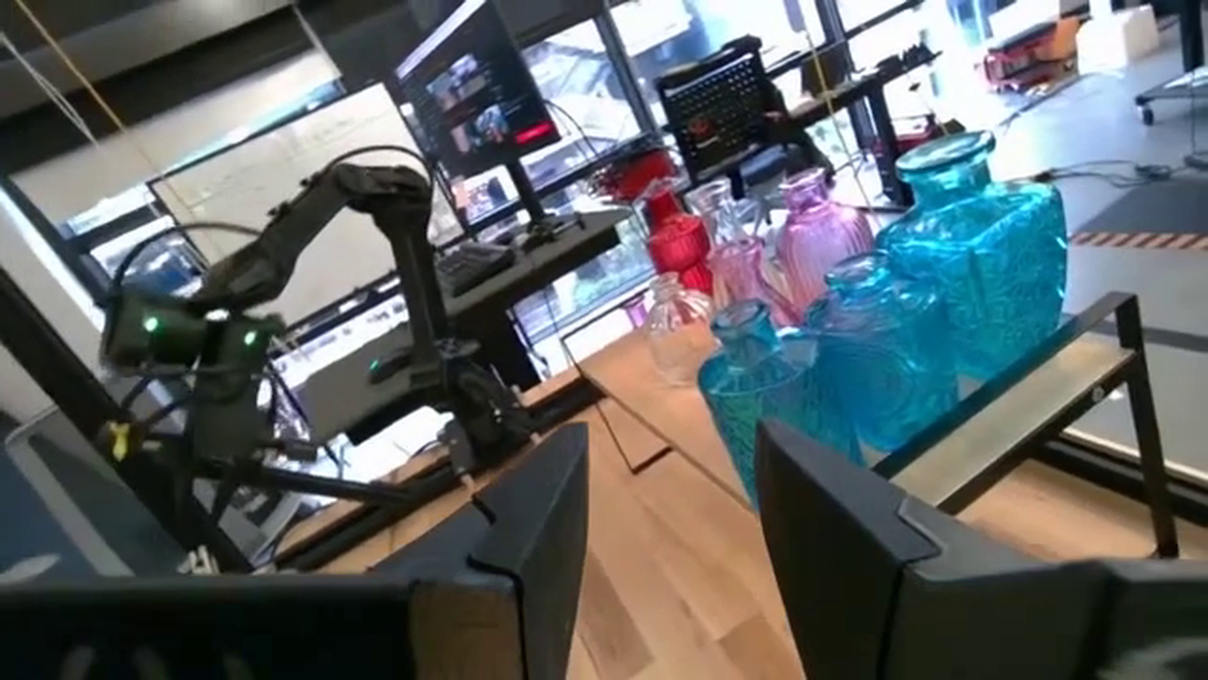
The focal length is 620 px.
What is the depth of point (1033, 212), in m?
0.295
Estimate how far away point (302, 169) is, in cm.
294.3
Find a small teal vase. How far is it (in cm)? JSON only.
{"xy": [878, 320], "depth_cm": 28.5}
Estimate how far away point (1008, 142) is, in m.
3.527
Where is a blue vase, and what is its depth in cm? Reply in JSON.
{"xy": [757, 378], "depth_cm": 28.3}
